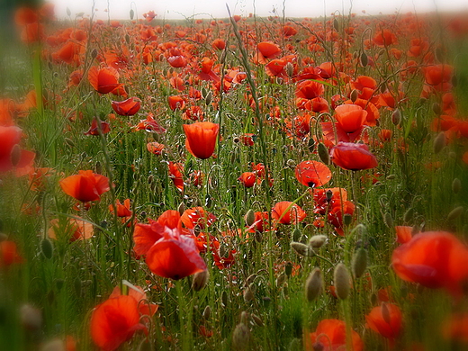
object width the seed pod seen at 341,281	1.1 centimetres
length of the seed pod seen at 341,281	2.5 centimetres
